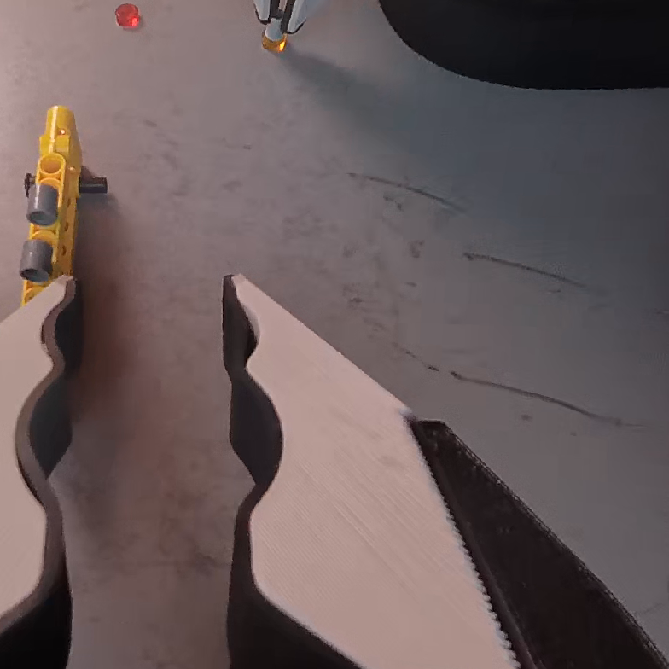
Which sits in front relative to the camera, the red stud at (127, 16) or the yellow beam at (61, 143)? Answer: The yellow beam
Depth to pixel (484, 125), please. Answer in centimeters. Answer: 23.1 centimeters
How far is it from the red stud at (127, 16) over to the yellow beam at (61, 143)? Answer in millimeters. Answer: 74 millimeters
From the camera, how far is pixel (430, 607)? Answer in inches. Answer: 2.9 inches
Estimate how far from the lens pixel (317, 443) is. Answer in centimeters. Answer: 9.4 centimeters
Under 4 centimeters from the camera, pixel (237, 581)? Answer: No
